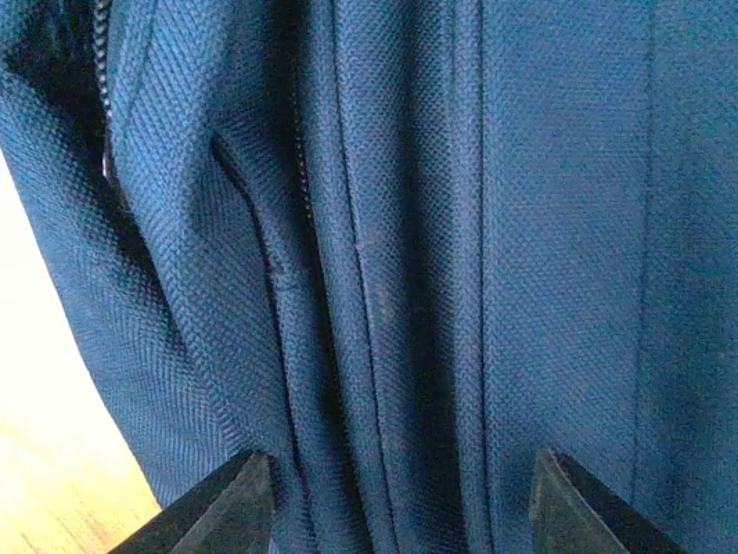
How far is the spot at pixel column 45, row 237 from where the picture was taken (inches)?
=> Approximately 3.9 inches.
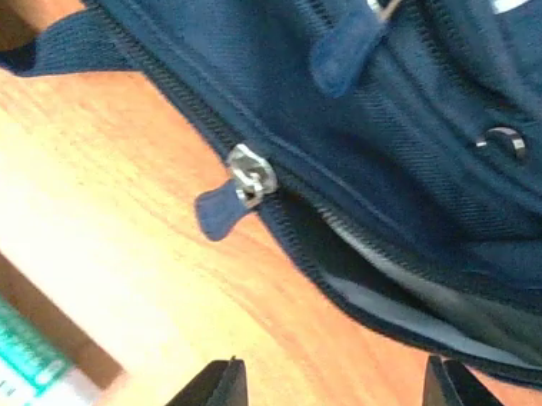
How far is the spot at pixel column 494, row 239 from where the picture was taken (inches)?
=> Approximately 5.4 inches.
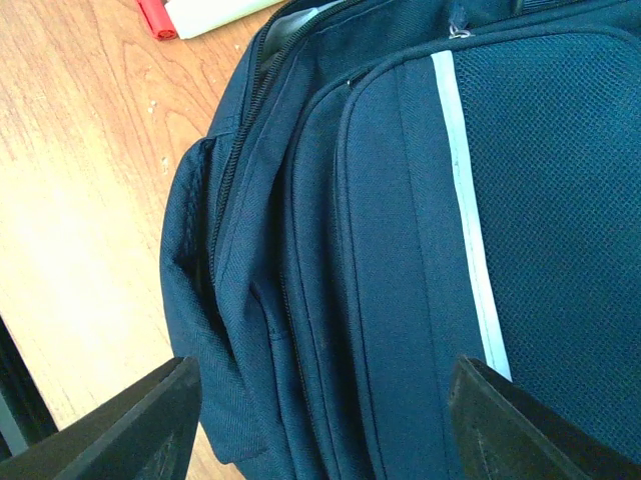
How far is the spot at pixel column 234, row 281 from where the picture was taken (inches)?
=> Approximately 5.9 inches.
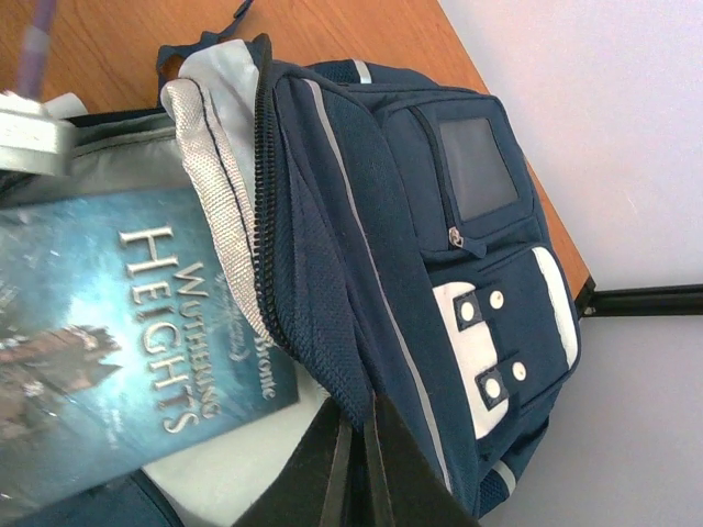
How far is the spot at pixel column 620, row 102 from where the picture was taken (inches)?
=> Approximately 18.9 inches.
